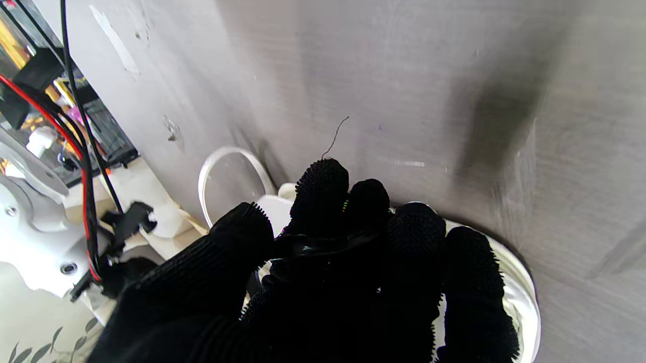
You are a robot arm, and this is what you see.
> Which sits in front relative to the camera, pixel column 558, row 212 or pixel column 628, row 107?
pixel column 628, row 107
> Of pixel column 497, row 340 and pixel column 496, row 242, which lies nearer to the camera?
pixel column 497, row 340
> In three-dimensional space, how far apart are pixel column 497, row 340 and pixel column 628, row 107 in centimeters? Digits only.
8.6
